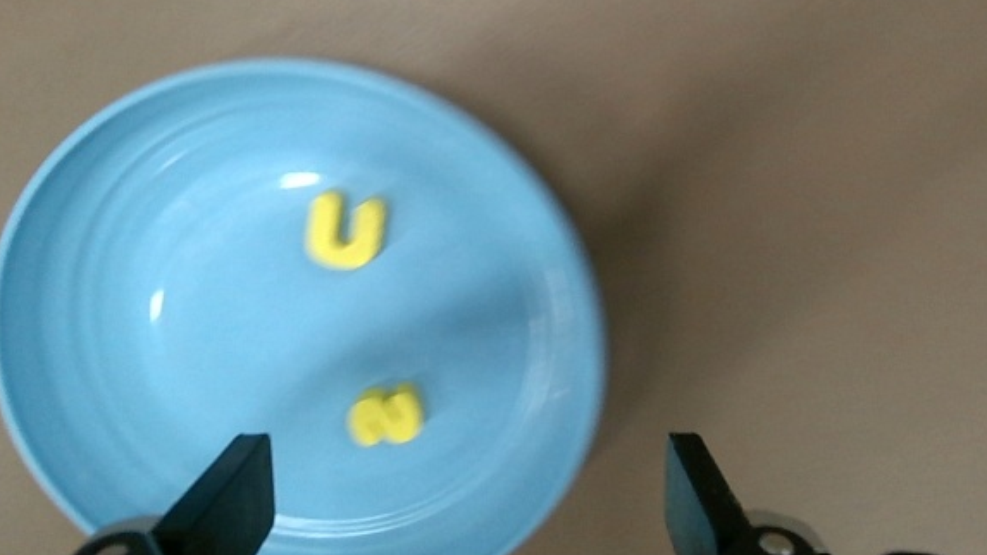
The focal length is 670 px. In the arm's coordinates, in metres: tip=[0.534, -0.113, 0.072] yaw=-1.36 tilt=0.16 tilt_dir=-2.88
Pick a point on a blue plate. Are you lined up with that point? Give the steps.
Blue plate: pixel (181, 307)
Going straight down, the gripper lands at: (481, 327)
Gap right in the picture ≈ -0.103 m
Gap up in the picture ≈ 0.010 m
Picture right, in the arm's axes = (cos(yaw), sin(yaw)) = (cos(-1.36), sin(-1.36)) = (0.209, -0.978)
Picture up, in the arm's axes = (-sin(yaw), cos(yaw)) = (0.978, 0.209)
Move = gap right · picture right + gap up · picture up = -0.103 · (0.209, -0.978) + 0.010 · (0.978, 0.209) = (-0.012, 0.103) m
New position = tip + move = (0.534, -0.113) + (-0.012, 0.103) = (0.522, -0.010) m
Distance to move = √((-0.012)² + 0.103²) = 0.104 m
Lined up (within 0.02 m)? 0.104 ≥ 0.02, so no
